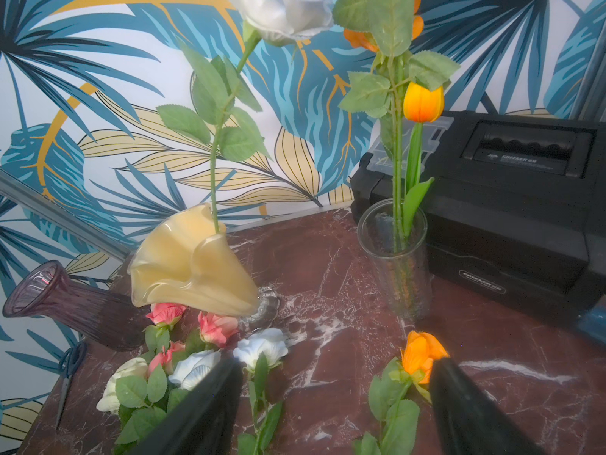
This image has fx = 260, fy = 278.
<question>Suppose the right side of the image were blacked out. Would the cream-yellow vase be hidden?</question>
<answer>No.</answer>
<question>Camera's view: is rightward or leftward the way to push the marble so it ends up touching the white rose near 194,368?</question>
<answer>Leftward.</answer>
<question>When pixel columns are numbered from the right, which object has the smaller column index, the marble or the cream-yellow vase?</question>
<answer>The marble.</answer>
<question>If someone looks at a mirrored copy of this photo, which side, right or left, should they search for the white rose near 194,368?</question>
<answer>Right.</answer>
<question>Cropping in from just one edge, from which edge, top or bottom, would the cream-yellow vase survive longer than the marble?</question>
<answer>Bottom.</answer>
